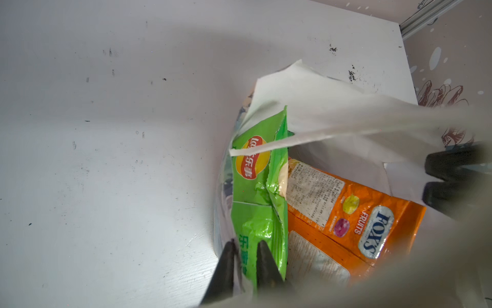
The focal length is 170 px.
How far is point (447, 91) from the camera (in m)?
0.559
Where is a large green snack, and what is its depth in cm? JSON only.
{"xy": [258, 215], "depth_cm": 14.1}
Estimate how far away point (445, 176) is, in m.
0.114
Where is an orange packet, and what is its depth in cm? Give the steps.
Position in the image: (371, 221)
Endpoints: (331, 256), (357, 183)
Size in the image = √((357 - 331)² + (256 - 183)²) = 77 px
Physical size ≈ 7.1 cm
Depth = focal length × physical size / size in the image = 170 × 7.1 / 77 = 15.7 cm
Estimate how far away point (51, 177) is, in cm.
26.0
